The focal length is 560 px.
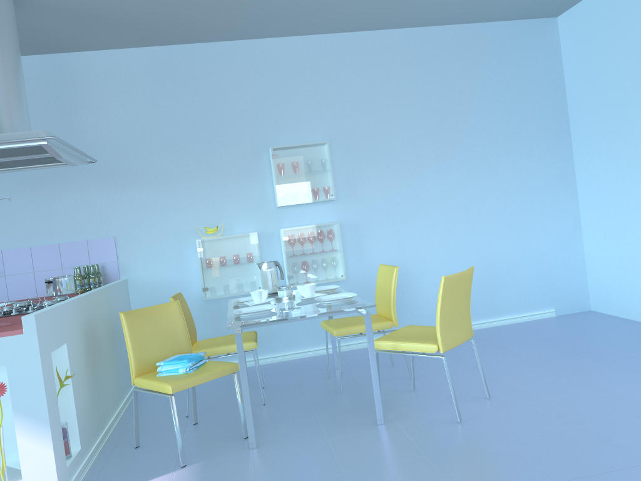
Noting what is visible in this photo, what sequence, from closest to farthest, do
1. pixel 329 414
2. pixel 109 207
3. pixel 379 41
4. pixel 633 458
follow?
1. pixel 633 458
2. pixel 329 414
3. pixel 109 207
4. pixel 379 41

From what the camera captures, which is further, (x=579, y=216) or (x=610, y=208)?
(x=579, y=216)

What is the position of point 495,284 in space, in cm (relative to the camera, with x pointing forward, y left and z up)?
(461, -145, -37)

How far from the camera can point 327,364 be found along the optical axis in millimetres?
3695

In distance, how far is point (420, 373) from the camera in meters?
3.51

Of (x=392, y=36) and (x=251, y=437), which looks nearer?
(x=251, y=437)

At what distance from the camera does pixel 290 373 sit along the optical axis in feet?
12.9

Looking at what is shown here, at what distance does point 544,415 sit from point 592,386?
1.61 ft

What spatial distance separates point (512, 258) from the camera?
15.2 feet

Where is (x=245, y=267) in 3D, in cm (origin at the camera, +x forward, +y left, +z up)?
(413, 56, -20)

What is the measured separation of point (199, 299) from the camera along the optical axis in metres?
4.23

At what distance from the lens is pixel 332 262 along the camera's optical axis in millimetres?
4230

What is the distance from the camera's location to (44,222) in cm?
405

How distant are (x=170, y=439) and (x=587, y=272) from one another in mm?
3647

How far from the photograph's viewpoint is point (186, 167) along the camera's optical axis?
421 centimetres

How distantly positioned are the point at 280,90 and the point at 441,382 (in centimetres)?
248

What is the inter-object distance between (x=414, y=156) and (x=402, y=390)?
79.7 inches

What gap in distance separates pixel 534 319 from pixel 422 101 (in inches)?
79.9

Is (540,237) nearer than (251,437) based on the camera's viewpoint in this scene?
No

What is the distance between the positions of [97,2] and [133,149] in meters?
1.12

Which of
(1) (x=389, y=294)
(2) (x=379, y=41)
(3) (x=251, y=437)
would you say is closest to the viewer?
(3) (x=251, y=437)

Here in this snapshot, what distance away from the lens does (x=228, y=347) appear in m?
3.25

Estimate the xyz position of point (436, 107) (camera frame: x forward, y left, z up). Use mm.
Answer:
(4519, -945, 1083)
